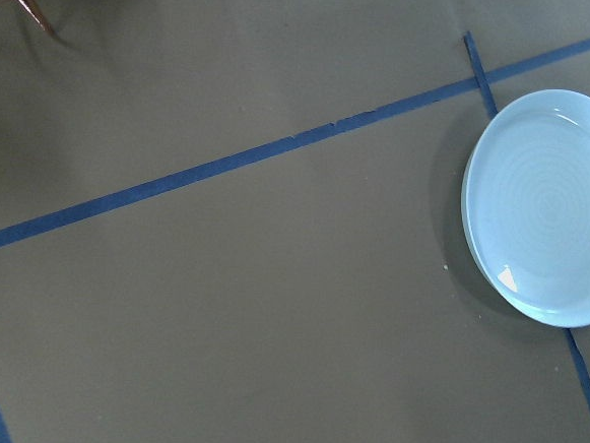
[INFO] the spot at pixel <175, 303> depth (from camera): 31.1 centimetres
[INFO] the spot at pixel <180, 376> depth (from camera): 30.9 centimetres
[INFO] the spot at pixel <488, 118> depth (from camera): 38.2 centimetres
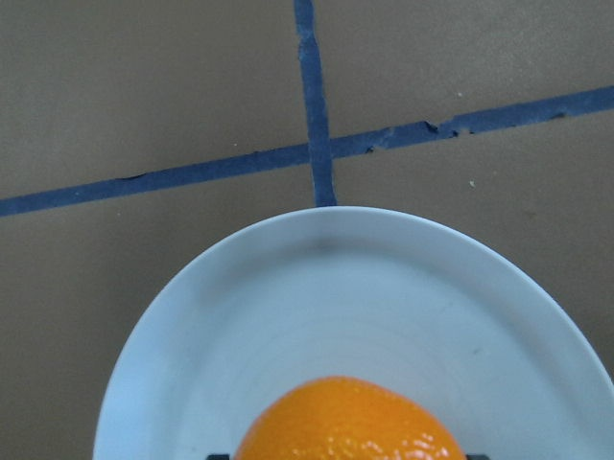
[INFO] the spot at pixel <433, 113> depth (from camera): 19.1 centimetres
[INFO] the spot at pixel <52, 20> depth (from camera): 25.8 centimetres
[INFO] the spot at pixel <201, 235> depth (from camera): 20.4 centimetres
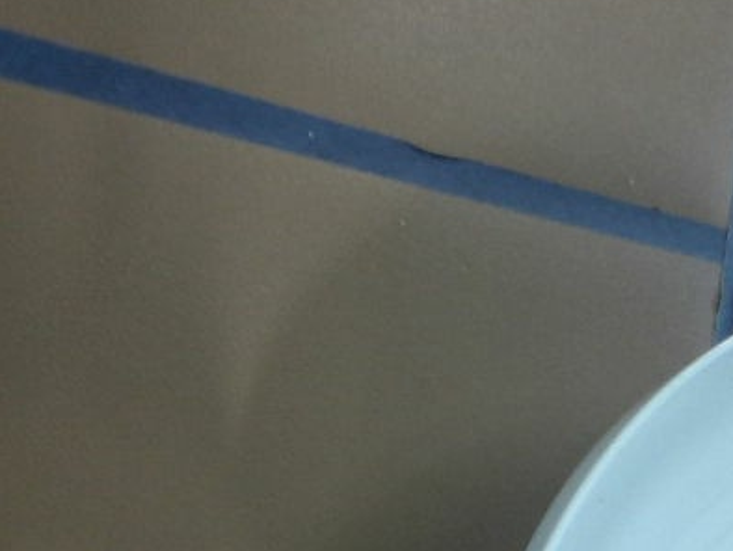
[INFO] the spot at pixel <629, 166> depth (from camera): 22.7 centimetres
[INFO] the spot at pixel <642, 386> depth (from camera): 22.4 centimetres
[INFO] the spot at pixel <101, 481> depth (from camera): 17.6 centimetres
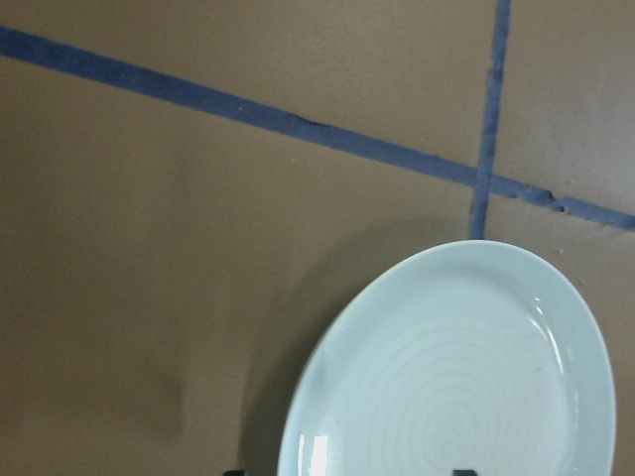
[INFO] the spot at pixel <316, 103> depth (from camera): 19.6 centimetres
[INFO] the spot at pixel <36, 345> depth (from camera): 15.4 centimetres
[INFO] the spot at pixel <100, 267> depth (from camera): 16.2 centimetres
